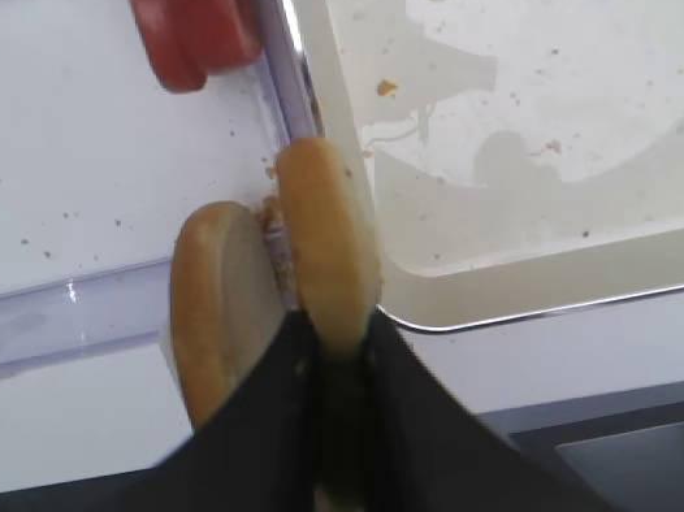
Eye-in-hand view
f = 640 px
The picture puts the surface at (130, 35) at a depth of 8.3 inches.
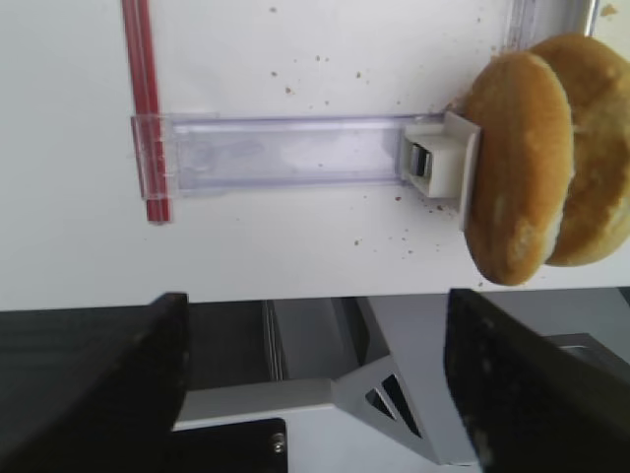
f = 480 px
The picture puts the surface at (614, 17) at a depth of 8.6 inches.
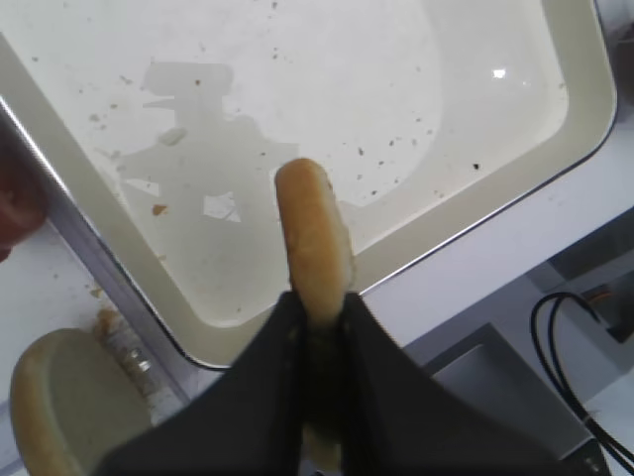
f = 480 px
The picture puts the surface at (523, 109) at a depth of 10.5 inches.
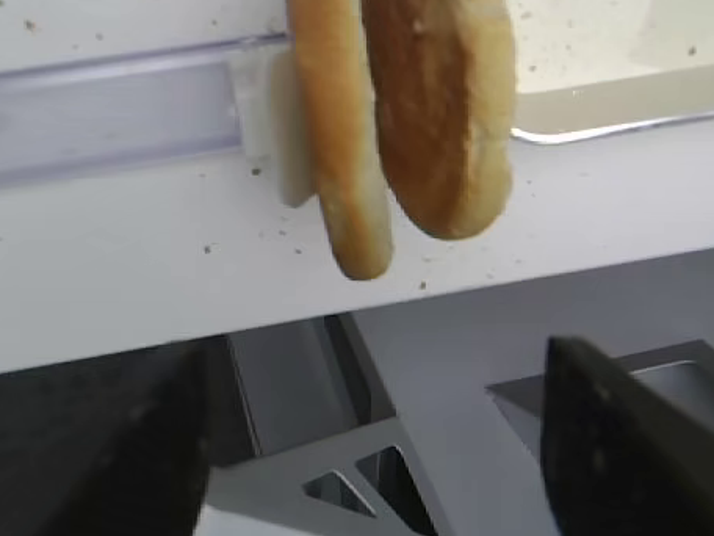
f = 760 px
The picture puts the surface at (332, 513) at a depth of 13.4 inches.
